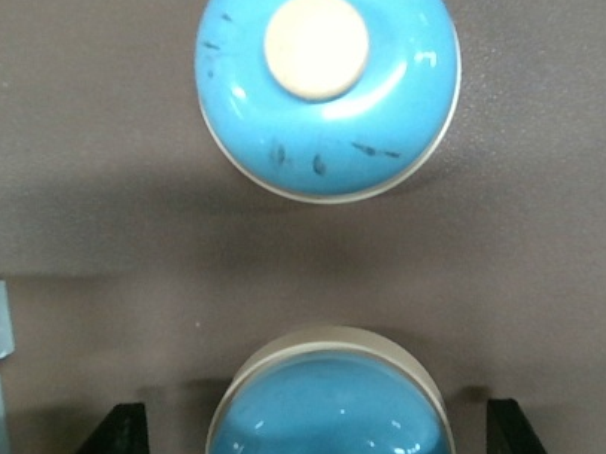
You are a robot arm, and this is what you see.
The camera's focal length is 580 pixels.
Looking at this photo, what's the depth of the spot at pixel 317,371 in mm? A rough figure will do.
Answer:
It's 137 millimeters away.
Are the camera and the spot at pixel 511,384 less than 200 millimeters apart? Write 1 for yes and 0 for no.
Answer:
1
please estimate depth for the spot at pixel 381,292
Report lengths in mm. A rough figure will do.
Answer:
Roughly 153 millimeters from the viewpoint.
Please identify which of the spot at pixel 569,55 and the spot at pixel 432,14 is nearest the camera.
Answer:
the spot at pixel 432,14
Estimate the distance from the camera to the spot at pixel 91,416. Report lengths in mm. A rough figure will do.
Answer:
Approximately 165 millimeters.
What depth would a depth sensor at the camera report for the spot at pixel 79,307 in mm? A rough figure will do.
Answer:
Estimated at 162 millimeters.
